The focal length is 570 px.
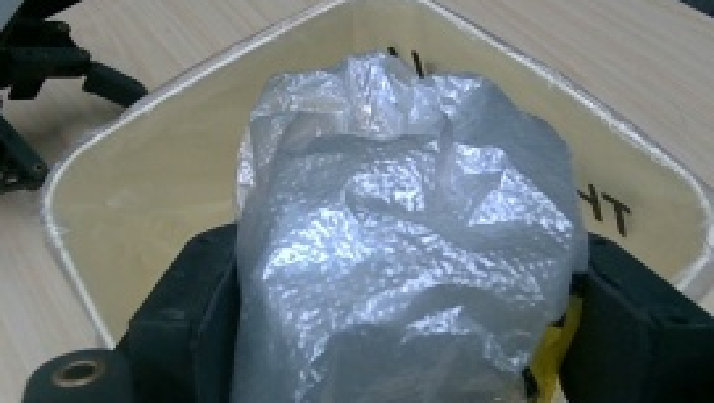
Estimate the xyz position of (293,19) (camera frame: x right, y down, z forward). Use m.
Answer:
(-0.024, -0.069, 0.219)

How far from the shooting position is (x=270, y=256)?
7.5 centimetres

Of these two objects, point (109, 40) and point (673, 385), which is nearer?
point (673, 385)

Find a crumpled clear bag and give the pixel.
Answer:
[399, 267]

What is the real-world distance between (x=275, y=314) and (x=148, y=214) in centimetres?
15.7

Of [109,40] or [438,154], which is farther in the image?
[109,40]

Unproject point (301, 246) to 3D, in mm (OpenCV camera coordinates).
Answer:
(-7, 6, 74)

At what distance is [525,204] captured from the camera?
0.08 meters

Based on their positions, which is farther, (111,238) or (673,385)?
(111,238)

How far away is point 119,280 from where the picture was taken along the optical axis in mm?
184

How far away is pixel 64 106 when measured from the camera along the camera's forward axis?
41.0 centimetres

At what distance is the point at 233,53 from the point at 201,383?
0.16m

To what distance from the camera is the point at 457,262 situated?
73mm

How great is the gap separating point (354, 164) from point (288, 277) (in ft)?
0.06

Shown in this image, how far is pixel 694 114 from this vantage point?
36.4 centimetres

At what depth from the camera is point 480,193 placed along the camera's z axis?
79mm

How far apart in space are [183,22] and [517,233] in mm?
433

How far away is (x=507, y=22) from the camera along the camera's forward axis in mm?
425
